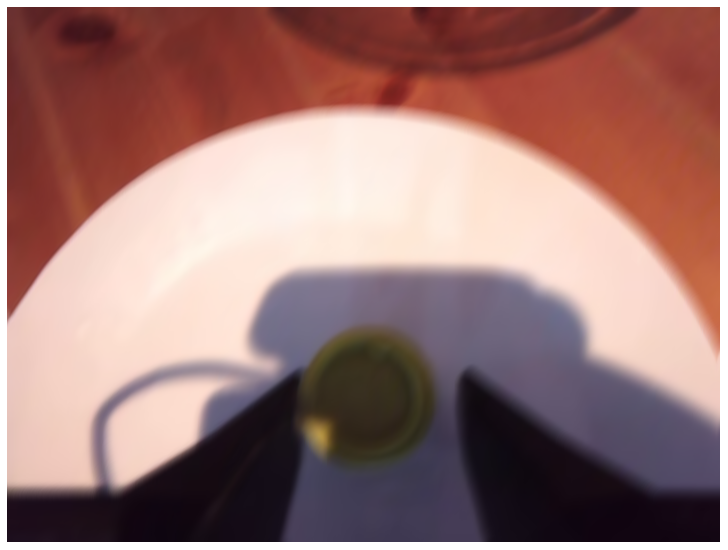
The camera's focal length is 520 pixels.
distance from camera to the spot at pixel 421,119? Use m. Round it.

0.16 metres.

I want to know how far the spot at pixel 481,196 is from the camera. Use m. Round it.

0.15 metres.

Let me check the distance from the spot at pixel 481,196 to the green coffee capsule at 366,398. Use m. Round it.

0.07 metres.

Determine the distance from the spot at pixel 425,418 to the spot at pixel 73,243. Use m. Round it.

0.12 metres.

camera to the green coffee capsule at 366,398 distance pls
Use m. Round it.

0.12 metres.

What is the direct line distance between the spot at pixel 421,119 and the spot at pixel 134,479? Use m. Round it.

0.13 metres.

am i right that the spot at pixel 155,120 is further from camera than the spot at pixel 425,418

Yes.

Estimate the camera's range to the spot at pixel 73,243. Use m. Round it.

0.16 metres.

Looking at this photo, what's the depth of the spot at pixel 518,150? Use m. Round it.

0.15 metres.

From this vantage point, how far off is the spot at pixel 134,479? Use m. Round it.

0.15 metres.

